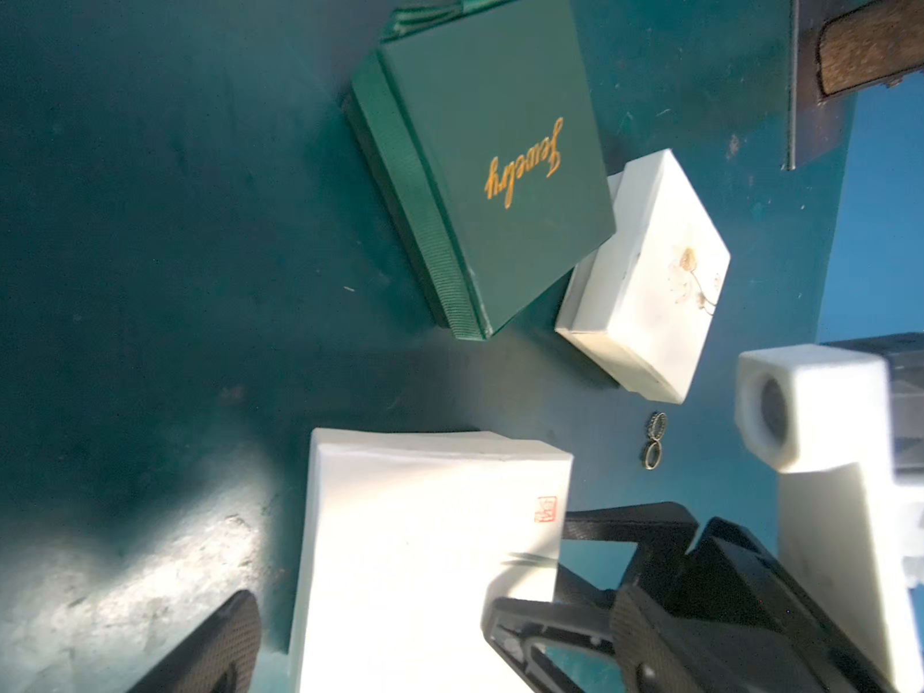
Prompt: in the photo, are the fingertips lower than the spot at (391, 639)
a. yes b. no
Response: b.

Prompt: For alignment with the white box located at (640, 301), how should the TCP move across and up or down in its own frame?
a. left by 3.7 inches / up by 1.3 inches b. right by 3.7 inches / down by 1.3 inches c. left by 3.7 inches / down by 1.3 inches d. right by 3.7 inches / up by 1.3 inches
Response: d.

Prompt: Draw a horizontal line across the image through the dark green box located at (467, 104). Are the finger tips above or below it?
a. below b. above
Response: a.

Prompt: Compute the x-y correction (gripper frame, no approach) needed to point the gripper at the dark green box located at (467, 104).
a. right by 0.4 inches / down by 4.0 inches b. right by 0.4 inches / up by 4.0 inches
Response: b.

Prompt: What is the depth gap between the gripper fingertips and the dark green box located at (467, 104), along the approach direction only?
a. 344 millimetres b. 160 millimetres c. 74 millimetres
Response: c.

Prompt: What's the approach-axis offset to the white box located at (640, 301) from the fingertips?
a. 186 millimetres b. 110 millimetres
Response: b.

